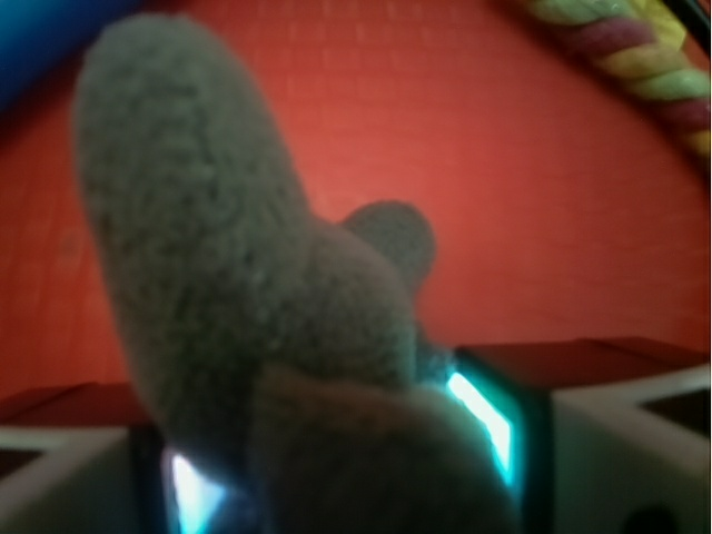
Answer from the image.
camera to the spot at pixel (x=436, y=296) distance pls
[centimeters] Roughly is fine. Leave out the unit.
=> 8
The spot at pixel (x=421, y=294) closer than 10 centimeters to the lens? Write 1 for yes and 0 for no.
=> 1
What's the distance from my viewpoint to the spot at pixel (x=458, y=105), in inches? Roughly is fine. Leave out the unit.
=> 4
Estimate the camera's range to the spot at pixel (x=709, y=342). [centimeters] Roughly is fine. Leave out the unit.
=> 8
